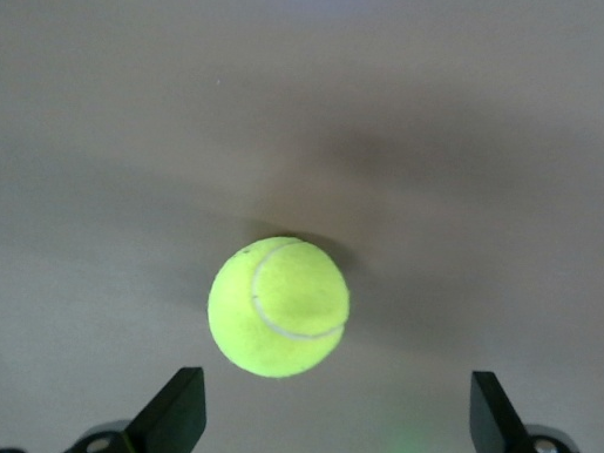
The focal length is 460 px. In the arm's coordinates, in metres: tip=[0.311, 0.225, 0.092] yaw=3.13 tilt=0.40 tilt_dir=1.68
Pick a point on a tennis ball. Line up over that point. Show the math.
Tennis ball: at (278, 295)
Where the gripper would land: (340, 304)
Gap right in the picture ≈ -0.024 m
Gap up in the picture ≈ 0.015 m
Picture right, in the arm's axes = (cos(yaw), sin(yaw)) = (cos(3.13), sin(3.13)) = (-1.000, 0.012)
Picture up, in the arm's axes = (-sin(yaw), cos(yaw)) = (-0.012, -1.000)
Move = gap right · picture right + gap up · picture up = -0.024 · (-1.000, 0.012) + 0.015 · (-0.012, -1.000) = (0.024, -0.015) m
Goal = tip + move = (0.311, 0.225) + (0.024, -0.015) = (0.335, 0.210) m
Length of the move = √(0.024² + (-0.015)²) = 0.028 m
Lined up before moving (within 0.02 m)? 0.028 ≥ 0.02, so no
